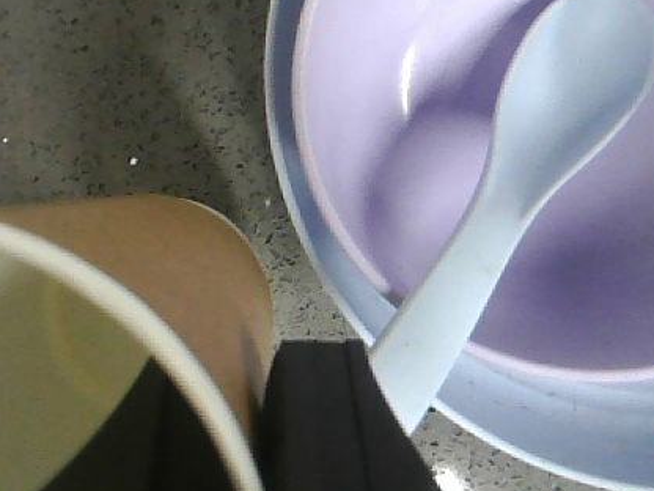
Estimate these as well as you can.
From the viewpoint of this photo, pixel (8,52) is 24.1 cm away.
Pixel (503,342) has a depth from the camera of 18.4 cm.
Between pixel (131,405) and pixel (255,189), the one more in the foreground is pixel (131,405).
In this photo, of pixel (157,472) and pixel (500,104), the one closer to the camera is pixel (157,472).
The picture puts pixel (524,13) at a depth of 22.6 cm.
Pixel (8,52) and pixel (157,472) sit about 20.0 cm from each other.
